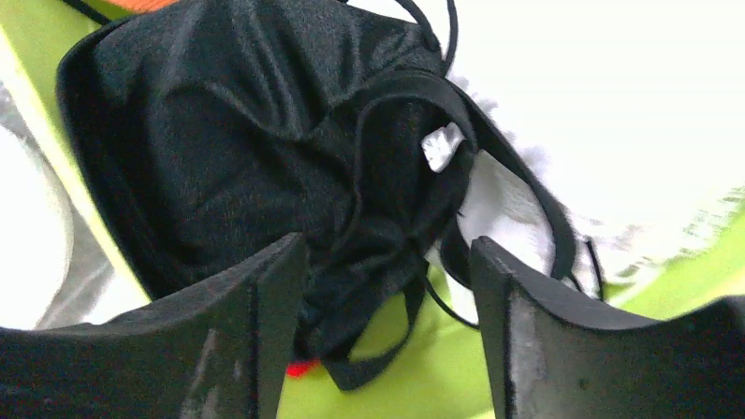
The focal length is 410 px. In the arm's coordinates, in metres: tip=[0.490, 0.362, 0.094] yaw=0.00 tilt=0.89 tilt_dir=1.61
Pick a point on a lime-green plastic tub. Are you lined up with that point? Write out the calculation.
Lime-green plastic tub: at (430, 385)
Where the gripper would land if lowered straight down: (391, 240)
Error right in the image ≈ 0.016 m
Error up in the image ≈ -0.062 m
Image right, in the arm's axes = (cos(yaw), sin(yaw)) = (cos(0.00), sin(0.00)) = (1.000, 0.000)
Image up, in the arm's axes = (-sin(yaw), cos(yaw)) = (0.000, 1.000)
Move = error right × image right + error up × image up = 0.016 × (1.000, 0.000) + (-0.062) × (0.000, 1.000) = (0.016, -0.062) m
Target = tip + move = (0.490, 0.362) + (0.016, -0.062) = (0.506, 0.300) m
Length of the move = √(0.016² + (-0.062)²) = 0.064 m
Lined up (within 0.02 m)? 0.064 ≥ 0.02, so no
